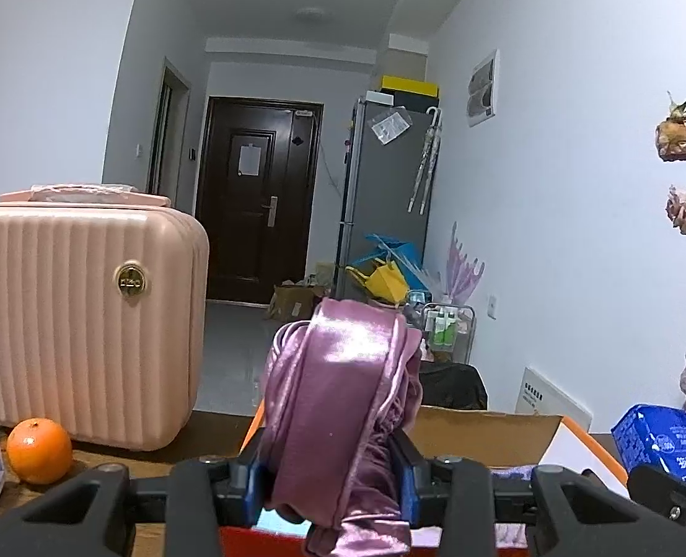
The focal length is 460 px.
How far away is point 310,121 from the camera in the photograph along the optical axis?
180.82 inches

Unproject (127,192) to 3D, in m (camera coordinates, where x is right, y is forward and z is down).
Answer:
(-0.223, 0.442, -0.094)

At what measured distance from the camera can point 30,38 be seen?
2163 millimetres

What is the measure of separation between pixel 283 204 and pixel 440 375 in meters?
3.747

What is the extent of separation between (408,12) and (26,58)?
2636 mm

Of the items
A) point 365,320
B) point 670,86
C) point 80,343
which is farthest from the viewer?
point 670,86

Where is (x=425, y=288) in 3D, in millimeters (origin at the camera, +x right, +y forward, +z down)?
(425, 2377, 48)

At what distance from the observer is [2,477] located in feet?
0.972

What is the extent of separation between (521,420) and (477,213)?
1810 millimetres

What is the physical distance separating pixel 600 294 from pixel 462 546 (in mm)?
1274

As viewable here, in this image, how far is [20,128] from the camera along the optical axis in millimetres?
2240

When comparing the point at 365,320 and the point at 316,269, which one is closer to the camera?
the point at 365,320

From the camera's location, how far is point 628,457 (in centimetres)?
18.2

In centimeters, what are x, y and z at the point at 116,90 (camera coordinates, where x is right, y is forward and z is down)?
(-130.8, 234.1, -114.0)

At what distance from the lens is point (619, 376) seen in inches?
39.34

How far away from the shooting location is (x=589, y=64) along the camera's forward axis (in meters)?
1.208

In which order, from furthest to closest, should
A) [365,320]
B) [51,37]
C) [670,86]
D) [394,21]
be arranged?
[394,21] > [51,37] > [670,86] > [365,320]

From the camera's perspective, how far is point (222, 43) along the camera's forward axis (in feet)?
13.480

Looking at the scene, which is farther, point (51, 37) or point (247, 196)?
point (247, 196)

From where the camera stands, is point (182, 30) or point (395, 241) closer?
point (395, 241)

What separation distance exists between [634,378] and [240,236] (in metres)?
4.193

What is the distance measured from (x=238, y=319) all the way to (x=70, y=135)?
2288 mm

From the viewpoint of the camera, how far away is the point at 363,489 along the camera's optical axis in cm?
10.8
